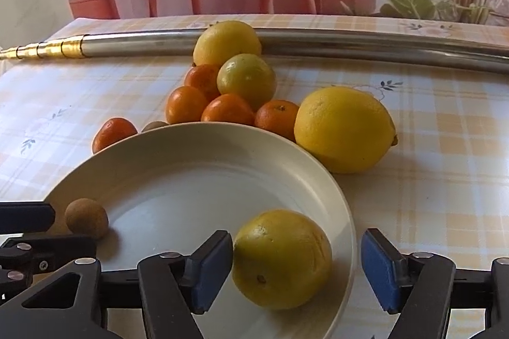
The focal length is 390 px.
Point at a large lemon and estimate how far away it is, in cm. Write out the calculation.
Location: (221, 41)
Opposite edges: (193, 51), (256, 33)
Apparent size = sqrt((256 - 193)**2 + (51 - 33)**2) = 66 px
Physical size ~ 5.8 cm
Distance = focal length * physical size / apparent size = 390 * 5.8 / 66 = 34.3 cm
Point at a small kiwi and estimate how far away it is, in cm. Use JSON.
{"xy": [86, 215], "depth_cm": 20.8}
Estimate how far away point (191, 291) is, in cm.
9.1
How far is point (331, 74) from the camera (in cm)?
35.1
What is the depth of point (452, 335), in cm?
16.0
